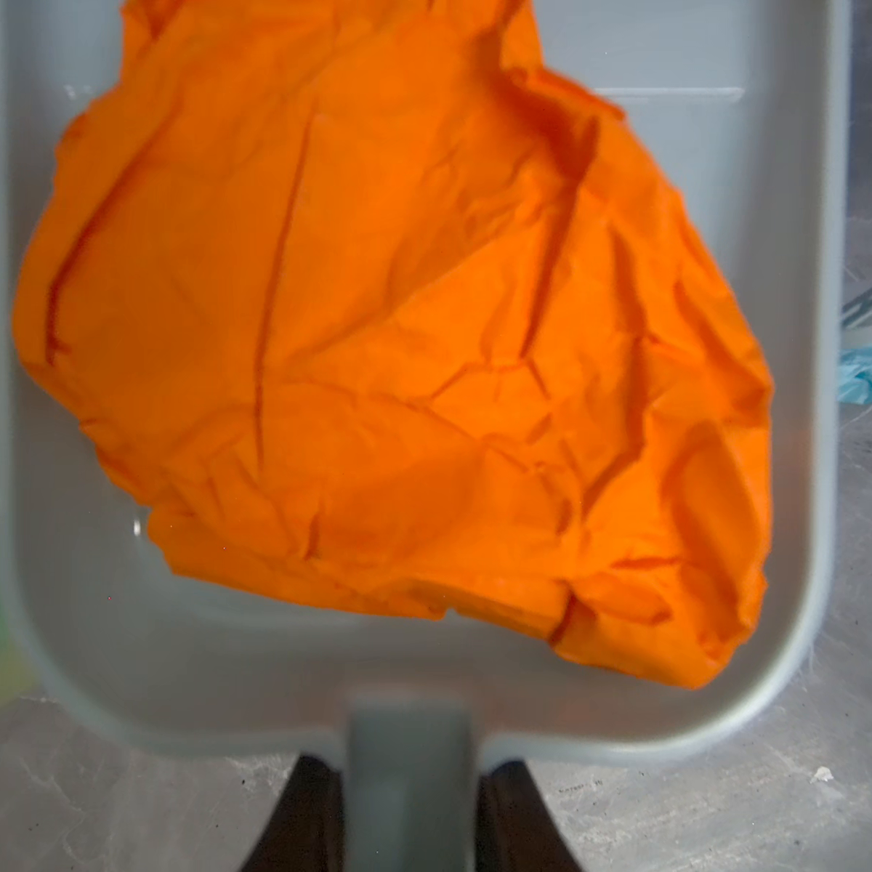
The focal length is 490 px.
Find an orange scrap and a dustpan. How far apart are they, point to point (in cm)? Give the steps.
Orange scrap: at (380, 325), depth ~ 7.6 cm
Dustpan: at (710, 52), depth ~ 8.7 cm
Gap in the image plane ~ 7.6 cm
Depth gap = 8.7 - 7.6 = 1.1 cm
Straight-line distance = sqrt(gap in the image plane**2 + depth gap**2) = sqrt(7.6**2 + 1.1**2) = 7.7 cm
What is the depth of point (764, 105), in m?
0.091
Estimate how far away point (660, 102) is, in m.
0.089
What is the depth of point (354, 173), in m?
0.079
